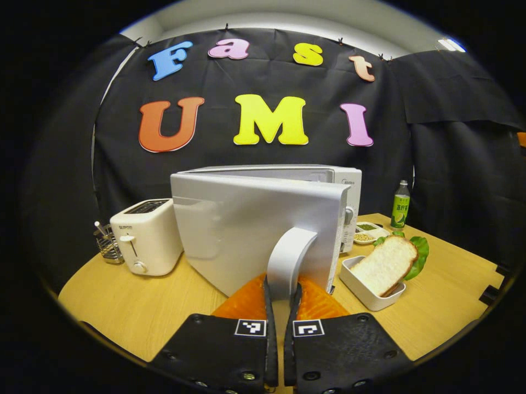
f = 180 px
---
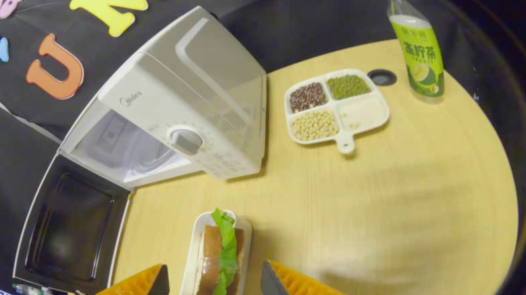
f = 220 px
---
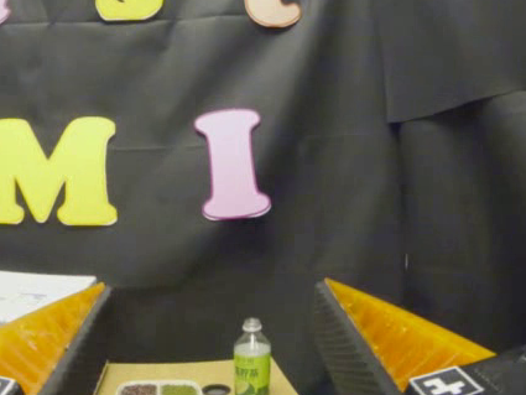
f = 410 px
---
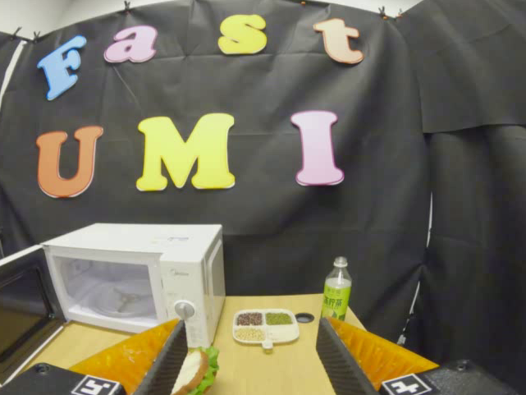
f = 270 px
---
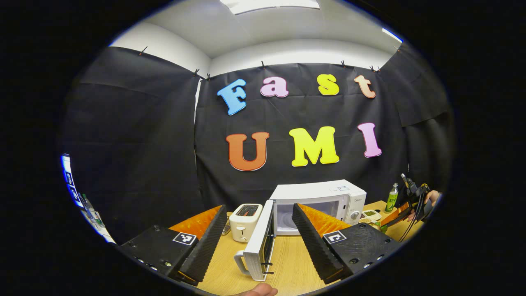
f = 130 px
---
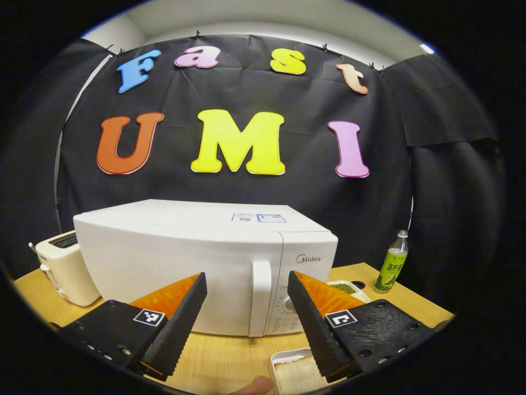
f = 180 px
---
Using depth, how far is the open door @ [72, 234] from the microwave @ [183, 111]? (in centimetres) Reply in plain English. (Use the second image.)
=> A straight line from the open door @ [72, 234] to the microwave @ [183, 111] would be 43.2 centimeters long.
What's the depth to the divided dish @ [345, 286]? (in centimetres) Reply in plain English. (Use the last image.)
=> Looking through the camera, the divided dish @ [345, 286] is about 38.0 centimeters away.
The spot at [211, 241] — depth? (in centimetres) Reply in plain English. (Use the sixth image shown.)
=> The photo places the spot at [211, 241] at a depth of 16.7 centimeters.
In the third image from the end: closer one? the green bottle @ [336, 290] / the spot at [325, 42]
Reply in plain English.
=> Of the green bottle @ [336, 290] and the spot at [325, 42], the lower depth value goes to the green bottle @ [336, 290].
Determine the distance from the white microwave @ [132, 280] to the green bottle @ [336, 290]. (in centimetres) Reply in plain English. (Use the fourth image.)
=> The actual distance between the white microwave @ [132, 280] and the green bottle @ [336, 290] is close to 60.3 centimeters.
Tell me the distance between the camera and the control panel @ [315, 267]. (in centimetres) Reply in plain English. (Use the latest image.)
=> The range from the camera to the control panel @ [315, 267] is 18.3 centimeters.
